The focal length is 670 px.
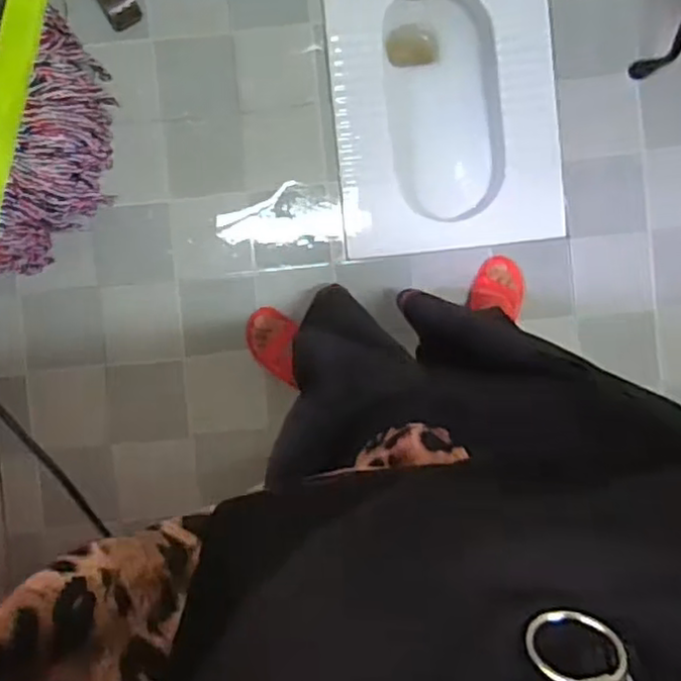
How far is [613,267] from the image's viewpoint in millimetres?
1423

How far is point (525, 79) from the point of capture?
4.495 ft

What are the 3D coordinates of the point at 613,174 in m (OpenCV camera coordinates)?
(0.520, -0.344, 1.422)

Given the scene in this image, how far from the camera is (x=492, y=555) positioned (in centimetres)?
22.7

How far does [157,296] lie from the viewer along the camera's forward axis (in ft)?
4.116

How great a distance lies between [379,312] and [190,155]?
46.4cm

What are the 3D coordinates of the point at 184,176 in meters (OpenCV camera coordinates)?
(-0.305, -0.320, 1.218)

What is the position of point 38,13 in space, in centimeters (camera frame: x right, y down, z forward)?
(-38.1, -41.5, 74.5)

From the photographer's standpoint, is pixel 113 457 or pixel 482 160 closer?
pixel 113 457

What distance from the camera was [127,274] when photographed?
4.044 ft

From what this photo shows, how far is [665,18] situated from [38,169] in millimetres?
1227

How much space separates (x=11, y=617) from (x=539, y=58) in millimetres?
1418

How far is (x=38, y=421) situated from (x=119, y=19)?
0.772m

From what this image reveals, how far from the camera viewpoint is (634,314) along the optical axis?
1431mm

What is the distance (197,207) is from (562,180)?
0.730m

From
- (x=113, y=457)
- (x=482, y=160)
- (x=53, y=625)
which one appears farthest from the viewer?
(x=482, y=160)

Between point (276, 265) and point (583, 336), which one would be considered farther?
point (583, 336)

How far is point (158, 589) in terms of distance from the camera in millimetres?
260

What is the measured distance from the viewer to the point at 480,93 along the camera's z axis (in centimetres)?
141.8

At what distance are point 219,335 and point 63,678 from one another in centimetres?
108.5

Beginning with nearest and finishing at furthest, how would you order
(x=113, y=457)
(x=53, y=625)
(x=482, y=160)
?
(x=53, y=625) → (x=113, y=457) → (x=482, y=160)

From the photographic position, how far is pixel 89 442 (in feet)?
4.064
